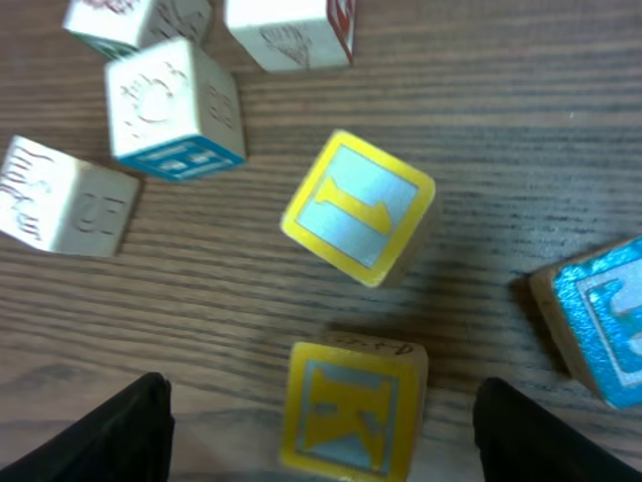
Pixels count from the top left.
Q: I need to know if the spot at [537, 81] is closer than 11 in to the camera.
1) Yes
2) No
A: 1
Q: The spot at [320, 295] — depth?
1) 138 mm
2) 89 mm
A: 1
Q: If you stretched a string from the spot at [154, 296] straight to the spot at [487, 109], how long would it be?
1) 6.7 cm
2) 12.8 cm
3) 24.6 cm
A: 2
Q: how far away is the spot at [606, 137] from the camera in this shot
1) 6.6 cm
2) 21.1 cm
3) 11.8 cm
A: 3
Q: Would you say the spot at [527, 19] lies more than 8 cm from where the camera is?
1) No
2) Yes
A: 2
